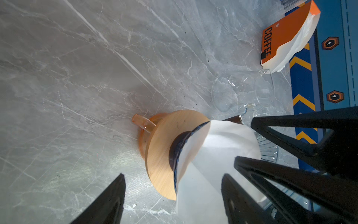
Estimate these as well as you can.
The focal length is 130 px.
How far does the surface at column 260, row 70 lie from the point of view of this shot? I'd estimate 44.5 centimetres.
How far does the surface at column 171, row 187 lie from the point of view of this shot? I'd estimate 16.9 centimetres.
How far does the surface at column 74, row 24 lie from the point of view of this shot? I'd estimate 20.7 centimetres.
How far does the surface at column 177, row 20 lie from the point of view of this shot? I'd estimate 29.7 centimetres.
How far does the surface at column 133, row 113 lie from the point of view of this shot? I'd estimate 24.5 centimetres.
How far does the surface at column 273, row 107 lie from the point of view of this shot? I'd estimate 48.0 centimetres.
